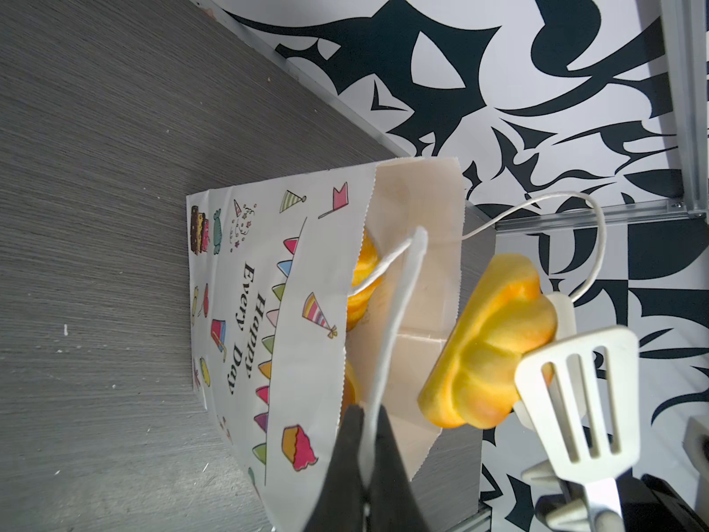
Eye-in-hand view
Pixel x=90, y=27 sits 0.303 meters from the camera.
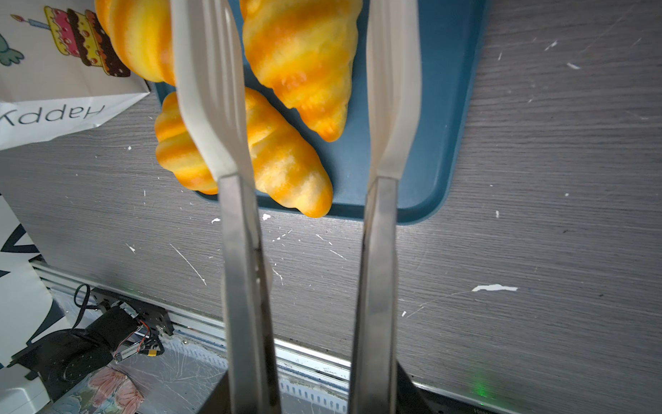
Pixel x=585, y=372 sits 0.244 meters from the camera.
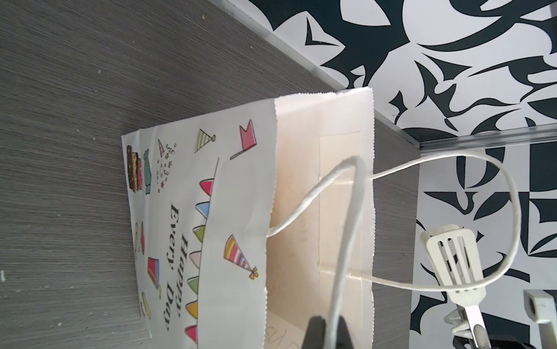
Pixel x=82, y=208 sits 0.336 meters from the camera.
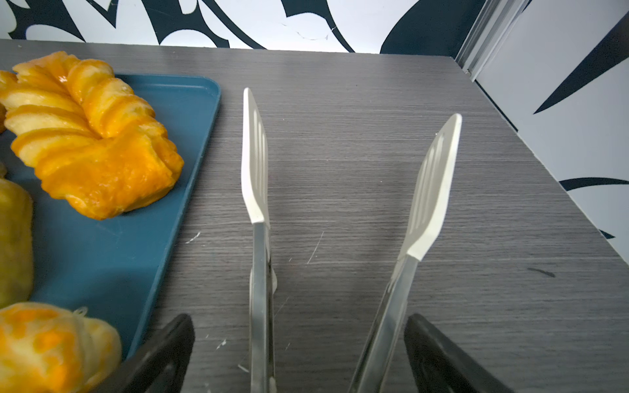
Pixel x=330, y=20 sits 0.351 meters from the camera.
